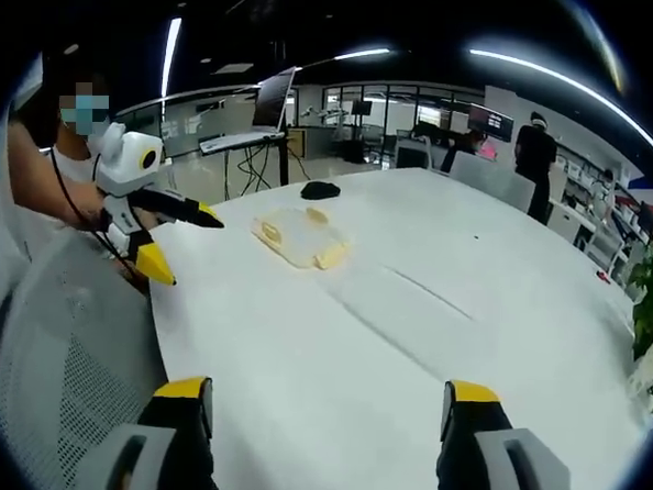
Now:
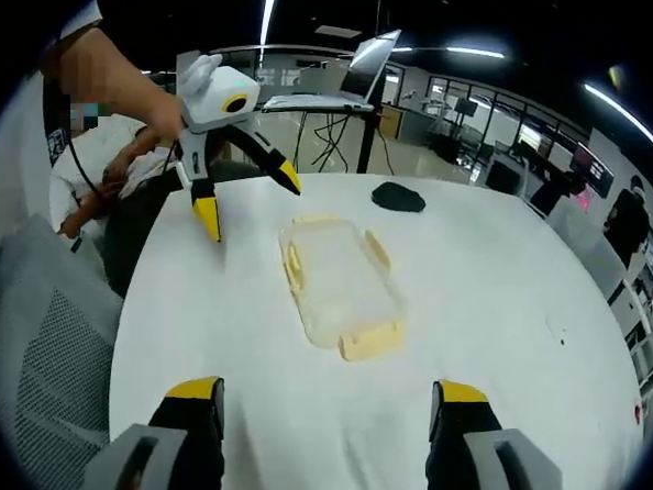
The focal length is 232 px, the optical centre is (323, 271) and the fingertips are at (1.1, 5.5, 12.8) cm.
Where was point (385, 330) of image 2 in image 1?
[338, 247]
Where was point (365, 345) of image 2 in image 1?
[329, 257]
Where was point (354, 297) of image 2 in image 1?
[312, 241]
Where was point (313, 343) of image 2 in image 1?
[296, 266]
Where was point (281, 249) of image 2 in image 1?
[255, 234]
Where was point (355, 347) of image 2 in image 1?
[324, 259]
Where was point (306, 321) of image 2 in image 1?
[288, 257]
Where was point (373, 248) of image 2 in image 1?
[312, 217]
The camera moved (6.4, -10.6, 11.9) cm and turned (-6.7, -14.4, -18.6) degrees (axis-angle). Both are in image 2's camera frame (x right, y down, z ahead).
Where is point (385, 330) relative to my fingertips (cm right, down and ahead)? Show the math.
Same point in image 1: (338, 247)
Lens distortion: small
Corrected for the turn = (338, 247) rotated by (6.7, 14.4, 18.6) degrees = (411, 234)
Disparity in y = 234 − 330 = -96 px
Pixels from centre = 234 − 271 = -37 px
Depth = (focal length × move down − pixels from centre × move ahead) / disparity = (232 × (-10.6) − (-37) × 11.9) / (-96) = (-2459.2 − (-440.3)) / (-96) = -2018.9 / (-96) = 21.0 cm
Right of the camera ≈ 5.8 cm
Down from the camera ≈ 5.6 cm
From the fingertips = (right, down, depth) − fingertips = (5.8, 5.6, 21.0) − (1.1, 5.5, 12.8) = (4.7, 0.1, 8.2) cm
Would the fingertips close on that exact spot? no
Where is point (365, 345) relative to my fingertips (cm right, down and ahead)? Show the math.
Same point in image 1: (329, 257)
Lens distortion: small
Corrected for the turn = (329, 257) rotated by (6.7, 14.4, 18.6) degrees = (398, 241)
Disparity in y = 241 − 345 = -104 px
Pixels from centre = 241 − 271 = -30 px
Depth = (focal length × move down − pixels from centre × move ahead) / disparity = (232 × (-10.6) − (-30) × 11.9) / (-104) = (-2459.2 − (-357)) / (-104) = -2102.2 / (-104) = 20.2 cm
Right of the camera ≈ 3.8 cm
Down from the camera ≈ 6.8 cm
From the fingertips = (right, down, depth) − fingertips = (3.8, 6.8, 20.2) − (1.1, 5.5, 12.8) = (2.7, 1.3, 7.4) cm
Would the fingertips close on that exact spot? no
